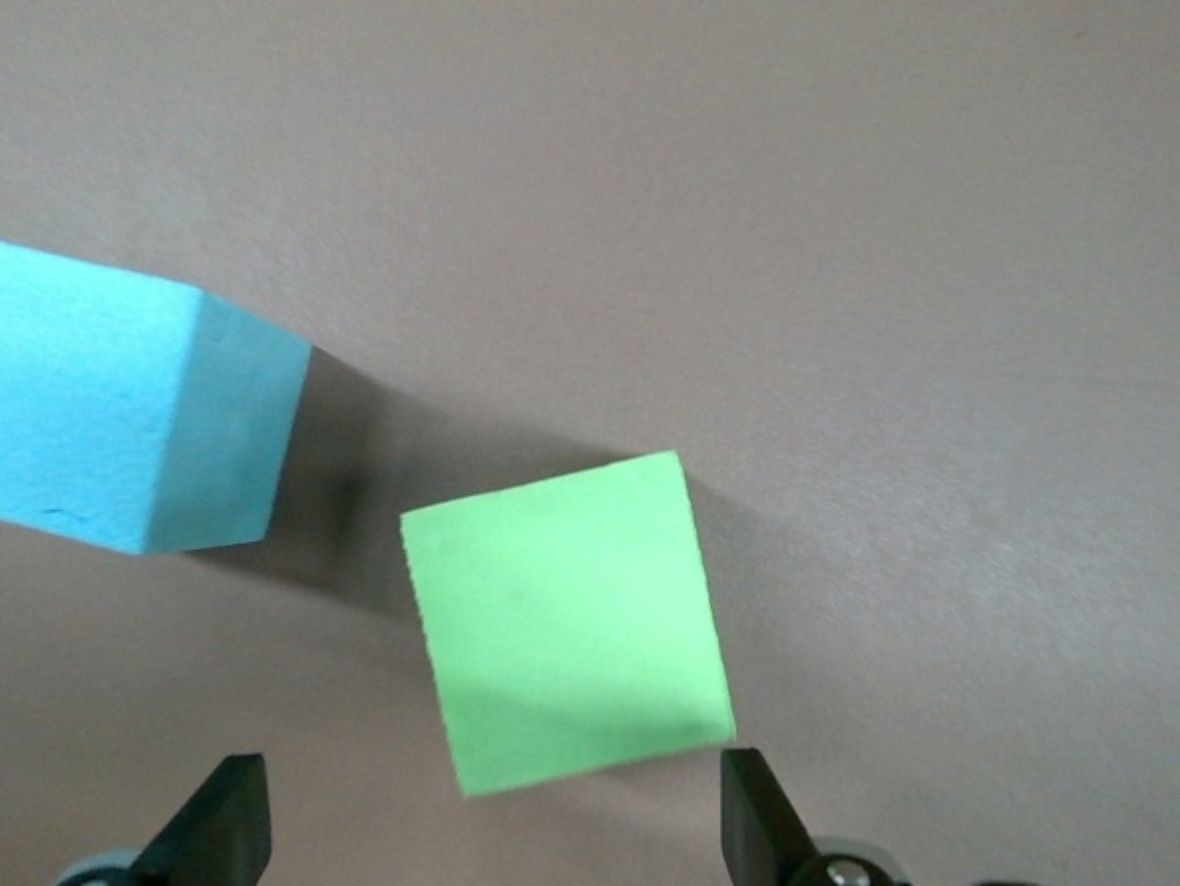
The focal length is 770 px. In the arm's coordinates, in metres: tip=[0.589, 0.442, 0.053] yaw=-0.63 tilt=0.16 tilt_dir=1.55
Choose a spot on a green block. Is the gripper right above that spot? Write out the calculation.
Green block: at (564, 586)
Going straight down, the gripper lands at: (497, 761)
Offset right in the picture ≈ 0.015 m
Offset up in the picture ≈ 0.038 m
Picture right, in the arm's axes = (cos(yaw), sin(yaw)) = (cos(-0.63), sin(-0.63)) = (0.808, -0.589)
Picture up, in the arm's axes = (-sin(yaw), cos(yaw)) = (0.589, 0.808)
Move = offset right × picture right + offset up × picture up = 0.015 × (0.808, -0.589) + 0.038 × (0.589, 0.808) = (0.035, 0.022) m
New position = tip + move = (0.589, 0.442) + (0.035, 0.022) = (0.624, 0.464) m
Length of the move = √(0.035² + 0.022²) = 0.041 m
Lined up (within 0.02 m)? 0.041 ≥ 0.02, so no
